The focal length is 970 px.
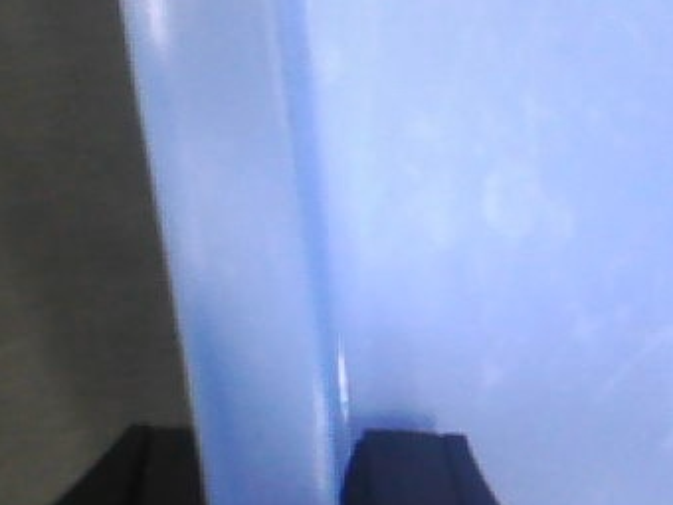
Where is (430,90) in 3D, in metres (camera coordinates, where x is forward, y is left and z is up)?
(0.133, -0.012, 0.022)

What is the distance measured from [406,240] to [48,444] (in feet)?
0.727

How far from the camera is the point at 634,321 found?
0.459 feet

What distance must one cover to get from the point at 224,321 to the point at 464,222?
1.80 inches

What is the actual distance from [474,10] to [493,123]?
0.049 feet

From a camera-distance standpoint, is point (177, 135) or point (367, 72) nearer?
point (177, 135)

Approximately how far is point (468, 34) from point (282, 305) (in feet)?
0.161

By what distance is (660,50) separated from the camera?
13.6 cm

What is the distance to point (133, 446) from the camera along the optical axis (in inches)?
4.01

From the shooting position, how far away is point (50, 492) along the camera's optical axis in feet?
1.039

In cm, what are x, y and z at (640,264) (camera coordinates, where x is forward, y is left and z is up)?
(13.9, -4.2, -0.2)

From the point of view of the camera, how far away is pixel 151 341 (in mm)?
325

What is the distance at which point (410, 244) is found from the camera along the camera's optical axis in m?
0.135

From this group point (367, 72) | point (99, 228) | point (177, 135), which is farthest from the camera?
point (99, 228)

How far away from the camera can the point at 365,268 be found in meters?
0.136

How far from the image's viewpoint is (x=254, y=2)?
11.5 centimetres

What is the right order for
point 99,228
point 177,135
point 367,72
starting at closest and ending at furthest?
point 177,135
point 367,72
point 99,228

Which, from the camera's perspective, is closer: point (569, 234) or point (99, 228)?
point (569, 234)

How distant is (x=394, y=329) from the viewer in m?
0.137

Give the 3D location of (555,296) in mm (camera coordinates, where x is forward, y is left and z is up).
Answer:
(138, -30, -6)

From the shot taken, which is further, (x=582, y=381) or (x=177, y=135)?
(x=582, y=381)

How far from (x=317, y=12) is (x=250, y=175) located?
0.120ft
